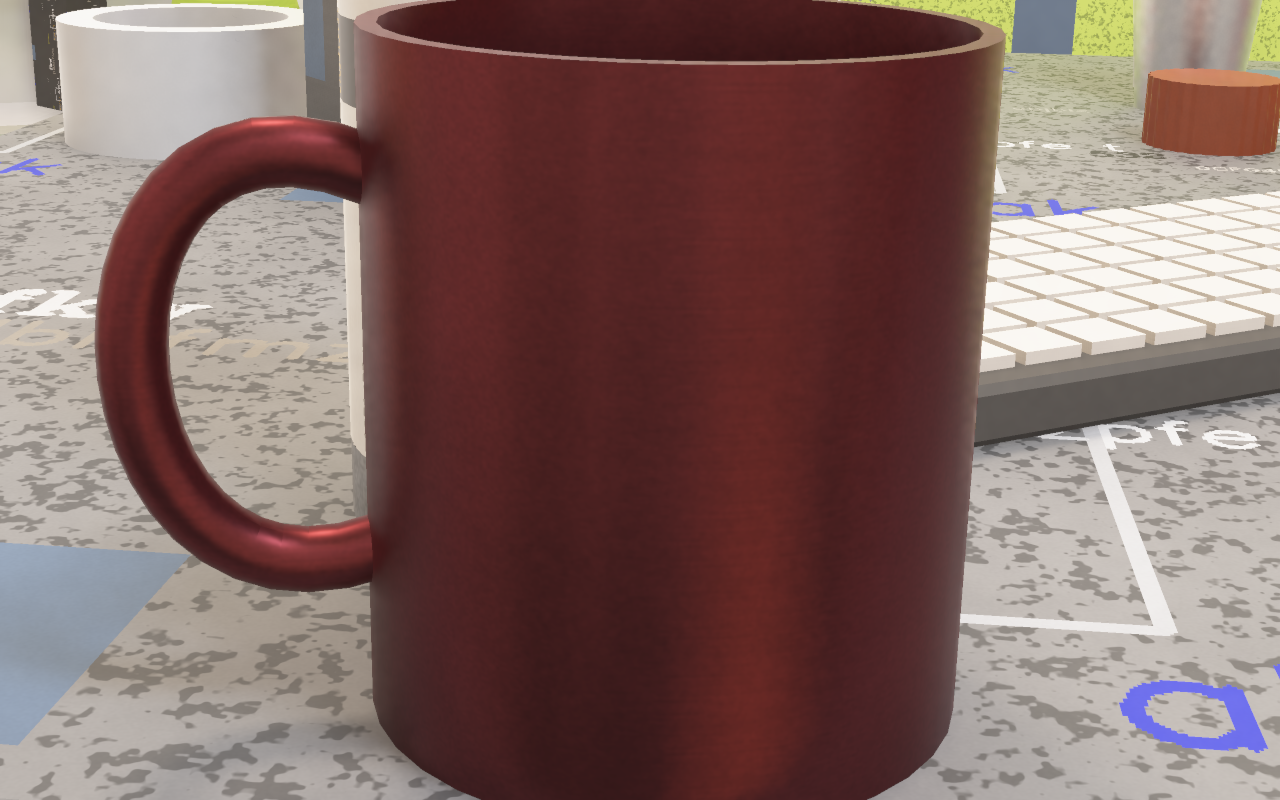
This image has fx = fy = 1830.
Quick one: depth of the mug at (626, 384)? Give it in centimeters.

About 22.4cm from the camera.

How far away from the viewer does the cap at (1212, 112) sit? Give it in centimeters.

Around 74.0cm.

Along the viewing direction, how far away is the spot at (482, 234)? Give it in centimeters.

22.5cm from the camera.

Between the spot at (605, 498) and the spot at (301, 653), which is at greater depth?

It's the spot at (301, 653).

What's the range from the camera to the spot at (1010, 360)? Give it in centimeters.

The spot at (1010, 360) sits about 40.2cm away.

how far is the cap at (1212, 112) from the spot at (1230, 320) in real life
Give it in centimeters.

Somewhere around 33.5cm.

